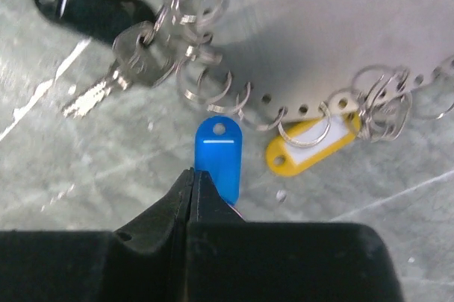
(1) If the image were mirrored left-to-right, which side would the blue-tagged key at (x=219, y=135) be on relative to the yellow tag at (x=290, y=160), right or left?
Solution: right
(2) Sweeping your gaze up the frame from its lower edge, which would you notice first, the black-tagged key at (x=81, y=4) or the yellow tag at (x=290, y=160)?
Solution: the yellow tag
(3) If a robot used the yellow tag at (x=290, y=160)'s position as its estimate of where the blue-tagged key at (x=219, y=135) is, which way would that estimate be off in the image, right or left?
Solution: right
